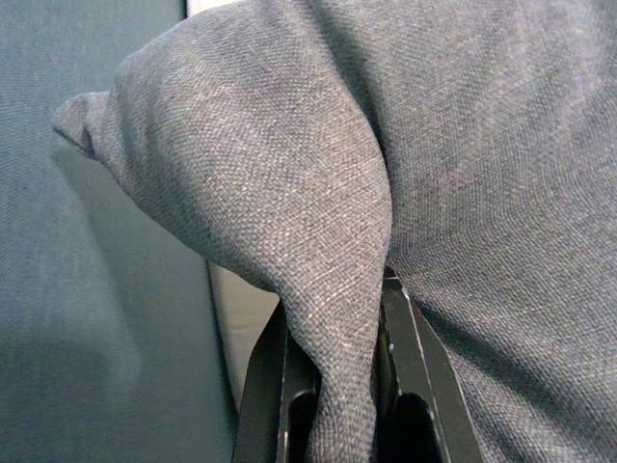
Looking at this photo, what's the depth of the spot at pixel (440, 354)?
It's 7.0 cm away.
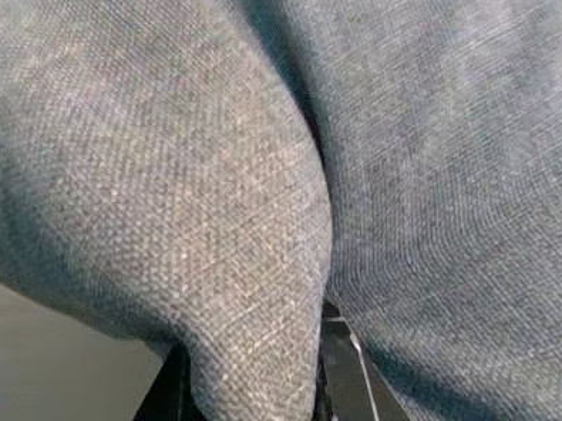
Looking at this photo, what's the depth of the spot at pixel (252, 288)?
It's 7.2 cm away.
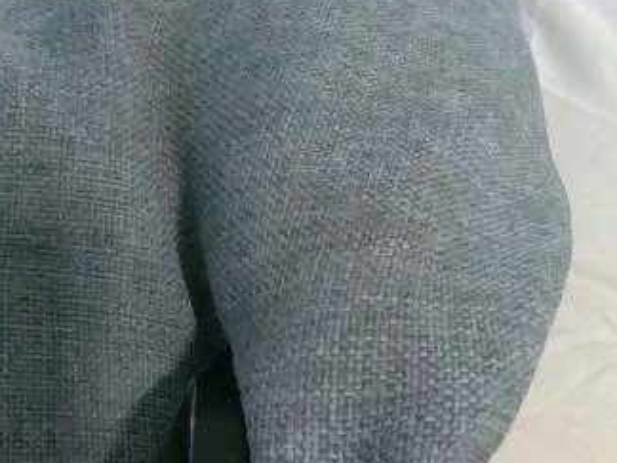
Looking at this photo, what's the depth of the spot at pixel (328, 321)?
It's 8.0 cm away.
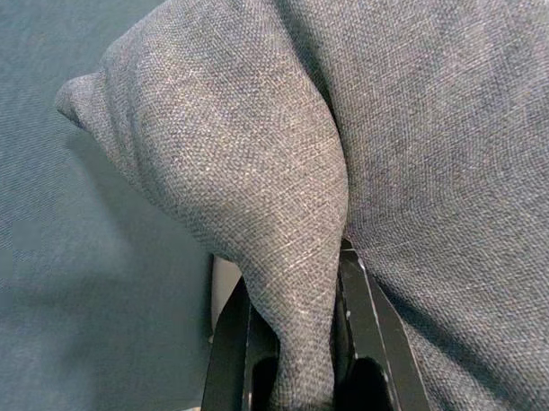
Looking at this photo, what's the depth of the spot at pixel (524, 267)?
It's 7.8 cm away.
